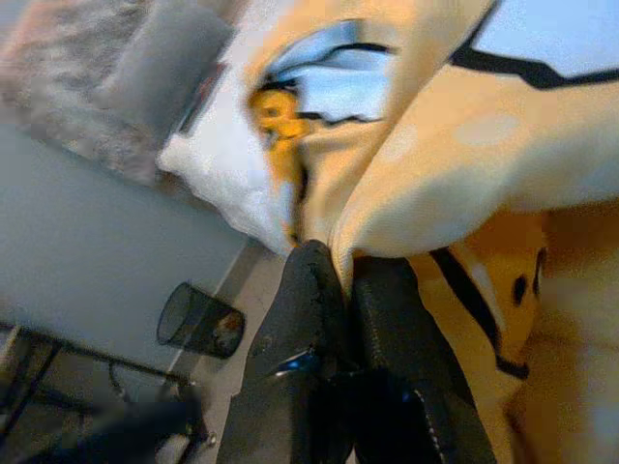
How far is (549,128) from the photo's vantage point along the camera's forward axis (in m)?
0.065

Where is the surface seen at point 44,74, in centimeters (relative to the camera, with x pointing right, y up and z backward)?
(-66.9, 39.3, -98.6)

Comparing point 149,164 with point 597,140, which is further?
point 149,164

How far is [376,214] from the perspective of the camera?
74mm

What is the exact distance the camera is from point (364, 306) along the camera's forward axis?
2.73 inches

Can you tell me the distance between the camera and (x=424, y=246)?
0.242 feet

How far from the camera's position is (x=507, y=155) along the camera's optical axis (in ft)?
0.214

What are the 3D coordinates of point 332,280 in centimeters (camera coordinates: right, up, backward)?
(0.4, -1.0, -7.4)

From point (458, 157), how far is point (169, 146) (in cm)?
106.5

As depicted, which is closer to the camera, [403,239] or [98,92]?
[403,239]

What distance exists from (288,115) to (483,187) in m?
0.216

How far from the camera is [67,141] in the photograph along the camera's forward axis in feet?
3.430

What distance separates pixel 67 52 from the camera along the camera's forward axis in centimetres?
99.2

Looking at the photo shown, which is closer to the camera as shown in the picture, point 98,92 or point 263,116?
point 263,116

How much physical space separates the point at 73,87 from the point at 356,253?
117.6 cm

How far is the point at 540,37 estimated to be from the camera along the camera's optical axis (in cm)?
8.3

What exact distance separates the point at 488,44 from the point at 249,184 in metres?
0.529
